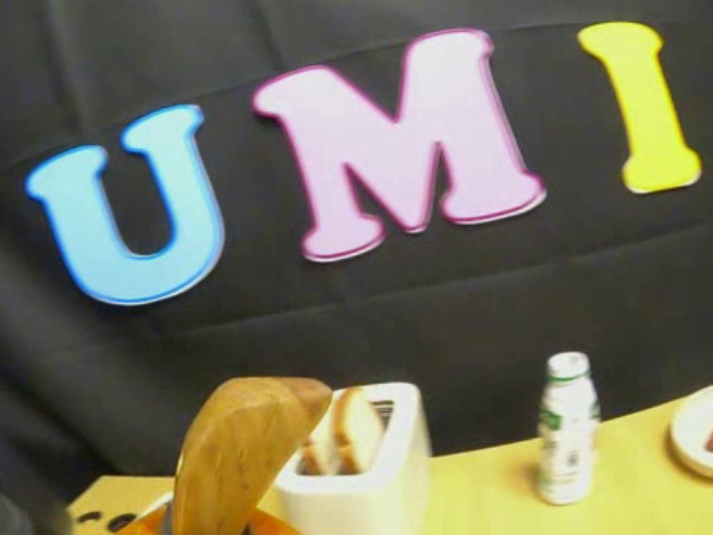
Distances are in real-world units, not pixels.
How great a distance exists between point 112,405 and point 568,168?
33.71 inches

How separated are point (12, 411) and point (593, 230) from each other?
3.383 feet

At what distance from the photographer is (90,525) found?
560mm

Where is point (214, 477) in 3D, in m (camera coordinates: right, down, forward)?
(-0.028, 0.052, 0.094)

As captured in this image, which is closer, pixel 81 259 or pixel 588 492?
pixel 588 492

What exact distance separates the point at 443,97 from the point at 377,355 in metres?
0.438

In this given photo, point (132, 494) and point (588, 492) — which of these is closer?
point (588, 492)

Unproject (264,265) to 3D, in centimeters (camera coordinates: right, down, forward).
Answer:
(-13.3, -0.4, 70.6)

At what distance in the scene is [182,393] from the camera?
733 mm

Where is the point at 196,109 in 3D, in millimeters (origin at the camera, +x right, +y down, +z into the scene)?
(-225, -273, 670)

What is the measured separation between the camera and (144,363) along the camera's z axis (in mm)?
726

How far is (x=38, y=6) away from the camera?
0.631m

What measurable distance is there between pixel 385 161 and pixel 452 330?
11.47 inches

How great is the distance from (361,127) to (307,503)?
547 millimetres

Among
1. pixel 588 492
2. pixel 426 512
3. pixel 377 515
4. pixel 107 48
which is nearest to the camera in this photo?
pixel 377 515

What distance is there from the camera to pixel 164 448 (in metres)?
0.739

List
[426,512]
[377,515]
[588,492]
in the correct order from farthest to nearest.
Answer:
[426,512], [588,492], [377,515]

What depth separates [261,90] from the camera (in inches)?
26.39

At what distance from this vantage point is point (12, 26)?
24.97 inches

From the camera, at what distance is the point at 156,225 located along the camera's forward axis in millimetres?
692

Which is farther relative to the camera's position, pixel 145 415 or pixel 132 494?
pixel 145 415

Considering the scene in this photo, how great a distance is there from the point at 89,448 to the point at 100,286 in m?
0.354

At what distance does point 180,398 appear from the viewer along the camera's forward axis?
0.735 metres
